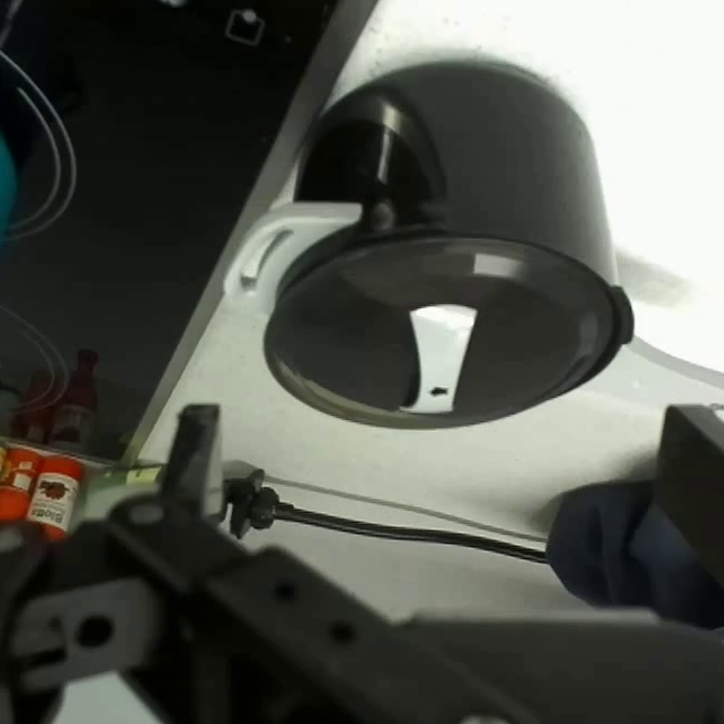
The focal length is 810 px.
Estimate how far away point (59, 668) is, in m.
0.112
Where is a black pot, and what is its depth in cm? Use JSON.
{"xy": [426, 274], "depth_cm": 22.7}
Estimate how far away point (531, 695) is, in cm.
8.3
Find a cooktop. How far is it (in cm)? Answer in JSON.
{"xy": [185, 84], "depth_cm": 29.5}
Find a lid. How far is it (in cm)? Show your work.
Position in the image: (436, 329)
Opposite edges: (266, 331), (629, 331)
Apparent size = 629 − 266 = 363 px
Actual size ≈ 11.1 cm
Distance = focal length × actual size ÷ apparent size = 810 × 11.1 ÷ 363 = 24.8 cm
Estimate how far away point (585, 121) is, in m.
0.290
